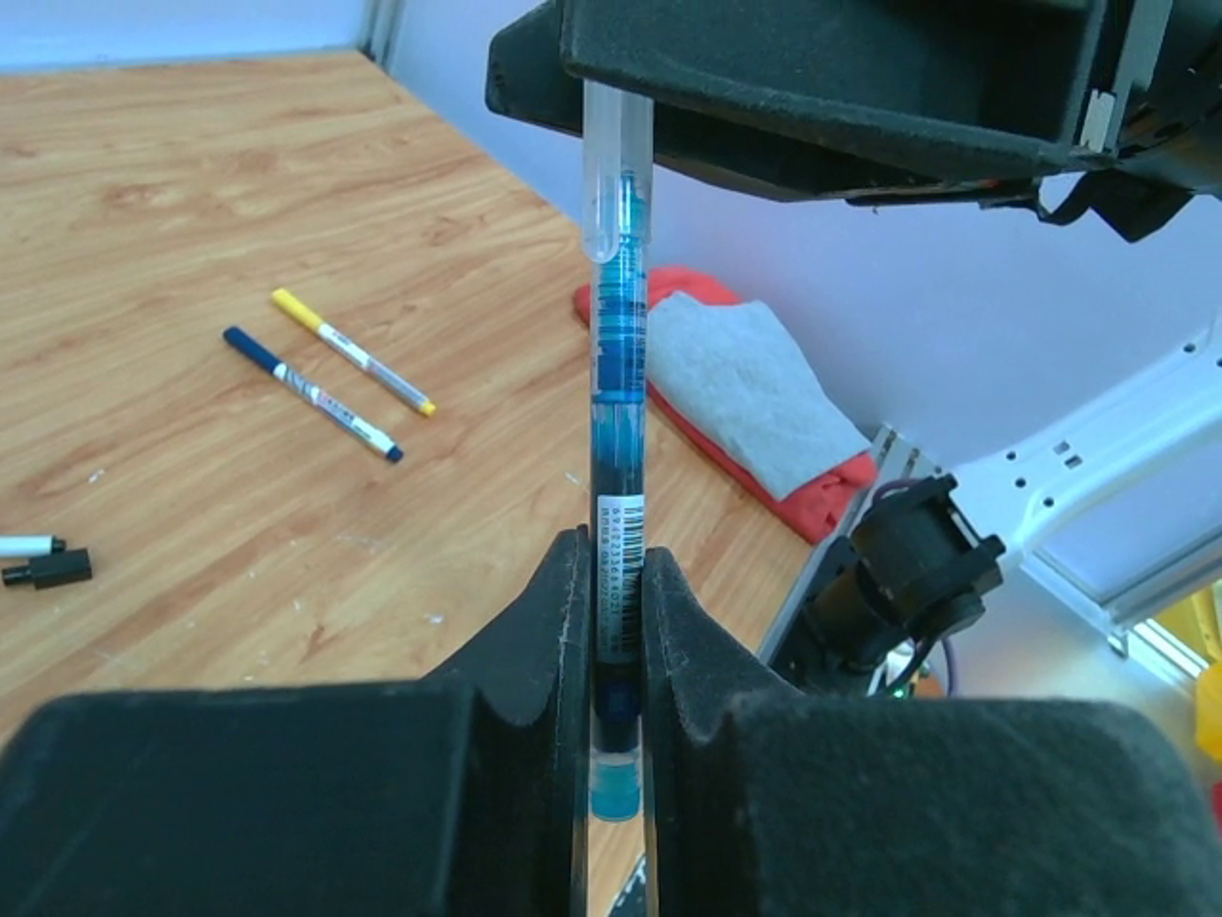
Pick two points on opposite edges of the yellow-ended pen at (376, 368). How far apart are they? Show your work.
Actual size ~ 14.3 cm
Edge pixels: (274, 292), (432, 411)
Size in the image = sqrt((432 - 274)**2 + (411 - 292)**2) = 198 px
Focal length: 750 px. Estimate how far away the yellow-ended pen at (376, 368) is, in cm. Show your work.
Depth = focal length * actual size / size in the image = 750 * 14.3 / 198 = 54.2 cm
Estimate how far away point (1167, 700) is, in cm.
70.0
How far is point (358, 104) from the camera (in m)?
0.750
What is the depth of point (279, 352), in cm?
50.2
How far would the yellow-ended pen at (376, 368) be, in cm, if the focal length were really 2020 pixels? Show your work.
Depth = focal length * actual size / size in the image = 2020 * 14.3 / 198 = 145.9 cm
